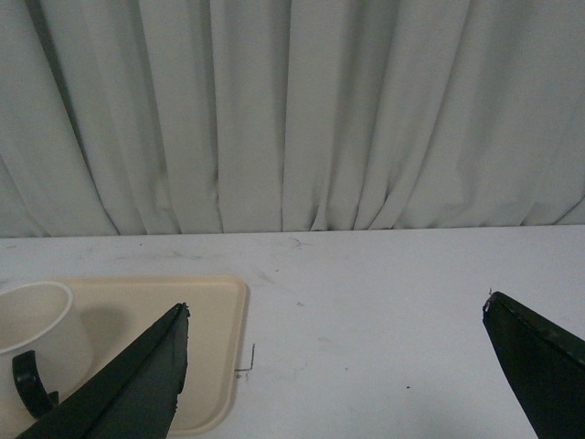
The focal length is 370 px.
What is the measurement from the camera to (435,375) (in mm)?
381

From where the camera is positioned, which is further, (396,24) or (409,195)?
(409,195)

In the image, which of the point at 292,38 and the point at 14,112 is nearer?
the point at 292,38

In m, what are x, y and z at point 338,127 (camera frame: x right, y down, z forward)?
(0.063, -0.133, 0.502)

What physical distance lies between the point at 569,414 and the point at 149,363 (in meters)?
0.087

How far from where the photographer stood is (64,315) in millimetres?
331

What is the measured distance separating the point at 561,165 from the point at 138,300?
0.649m

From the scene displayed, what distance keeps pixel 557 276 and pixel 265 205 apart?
0.441 m

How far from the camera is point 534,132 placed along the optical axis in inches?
20.12

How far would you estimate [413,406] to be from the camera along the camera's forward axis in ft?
1.154

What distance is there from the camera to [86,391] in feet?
0.219

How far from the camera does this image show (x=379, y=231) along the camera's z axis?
623 mm

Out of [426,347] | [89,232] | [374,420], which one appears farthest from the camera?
[89,232]

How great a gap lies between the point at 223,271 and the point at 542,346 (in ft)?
1.588

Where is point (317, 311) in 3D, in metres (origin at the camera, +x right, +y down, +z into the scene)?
(0.031, 0.111, 0.464)

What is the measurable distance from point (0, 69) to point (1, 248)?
0.972ft

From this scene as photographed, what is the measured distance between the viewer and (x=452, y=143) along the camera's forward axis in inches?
20.52

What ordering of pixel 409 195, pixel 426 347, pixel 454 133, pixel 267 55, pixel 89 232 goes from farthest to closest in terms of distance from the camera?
pixel 89 232 → pixel 409 195 → pixel 454 133 → pixel 267 55 → pixel 426 347

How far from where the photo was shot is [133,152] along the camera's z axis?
1.662 feet

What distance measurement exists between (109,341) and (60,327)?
0.098m

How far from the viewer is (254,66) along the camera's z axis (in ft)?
1.494

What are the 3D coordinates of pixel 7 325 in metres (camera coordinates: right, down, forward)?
(-0.294, 0.104, 0.371)

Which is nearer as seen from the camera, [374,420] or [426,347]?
[374,420]
